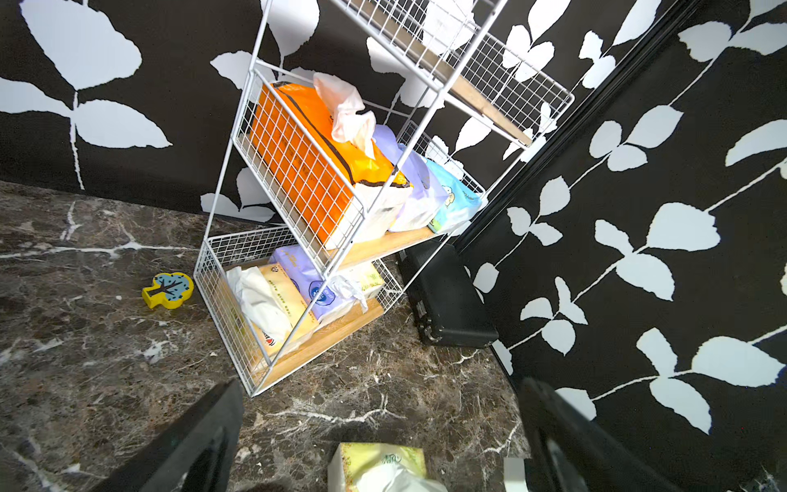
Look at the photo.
distance from fingertips to the orange pack: 19.5 centimeters
